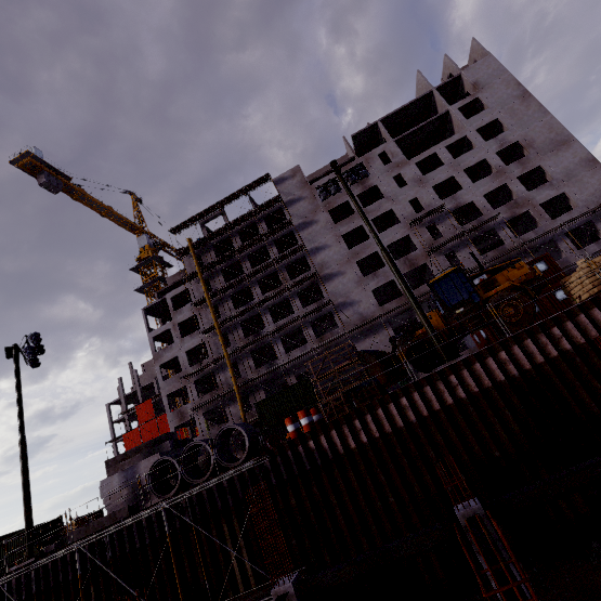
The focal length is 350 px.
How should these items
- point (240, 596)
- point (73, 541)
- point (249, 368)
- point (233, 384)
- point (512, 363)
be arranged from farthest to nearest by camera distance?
point (249, 368) > point (233, 384) > point (73, 541) > point (240, 596) > point (512, 363)

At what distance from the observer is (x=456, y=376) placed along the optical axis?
1291 centimetres

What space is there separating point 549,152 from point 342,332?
30508 mm

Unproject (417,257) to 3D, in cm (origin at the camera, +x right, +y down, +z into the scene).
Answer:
(1320, -492, 3863)

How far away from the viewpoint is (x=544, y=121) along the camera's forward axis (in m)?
38.3

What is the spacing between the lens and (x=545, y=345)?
12.3 m

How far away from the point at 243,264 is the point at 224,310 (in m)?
6.79

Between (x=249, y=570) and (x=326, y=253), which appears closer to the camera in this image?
(x=249, y=570)

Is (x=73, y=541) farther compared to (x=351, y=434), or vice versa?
(x=73, y=541)

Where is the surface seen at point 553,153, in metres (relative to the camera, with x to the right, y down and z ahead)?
(28.00, -16.31, 37.06)

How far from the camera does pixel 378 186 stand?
42.5 metres

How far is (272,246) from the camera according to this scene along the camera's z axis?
44.7m

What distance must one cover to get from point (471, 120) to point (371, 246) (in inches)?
779

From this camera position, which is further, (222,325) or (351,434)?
(222,325)

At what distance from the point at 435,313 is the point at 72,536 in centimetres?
1976

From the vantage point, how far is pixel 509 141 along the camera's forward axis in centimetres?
3890

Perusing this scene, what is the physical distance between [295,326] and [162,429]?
42.2 m

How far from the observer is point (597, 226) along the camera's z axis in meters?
34.0

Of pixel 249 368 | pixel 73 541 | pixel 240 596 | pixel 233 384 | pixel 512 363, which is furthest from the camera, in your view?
pixel 249 368

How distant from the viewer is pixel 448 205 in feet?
128

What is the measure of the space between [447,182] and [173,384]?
138 ft

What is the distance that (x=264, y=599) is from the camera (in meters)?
11.4

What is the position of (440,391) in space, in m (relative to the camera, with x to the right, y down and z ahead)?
(5.26, 3.41, 12.99)
